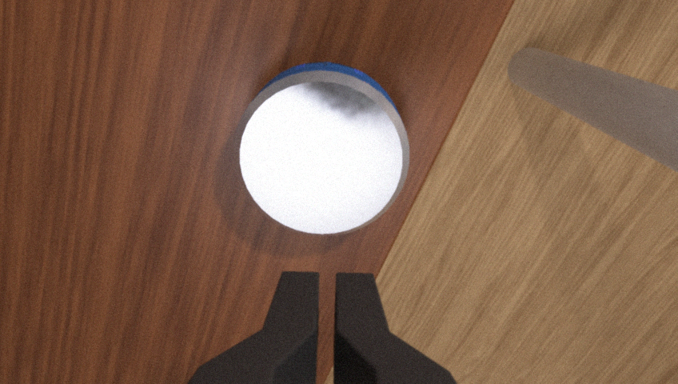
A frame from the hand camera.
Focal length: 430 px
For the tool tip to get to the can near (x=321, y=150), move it 4 mm left, 9 mm up and 98 mm forward.
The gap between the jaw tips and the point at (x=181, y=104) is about 157 mm.
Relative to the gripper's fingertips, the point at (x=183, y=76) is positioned 76 mm left, 37 mm up and 134 mm forward.
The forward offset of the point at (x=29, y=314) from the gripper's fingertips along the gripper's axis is 134 mm.
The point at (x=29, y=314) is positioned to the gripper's left.
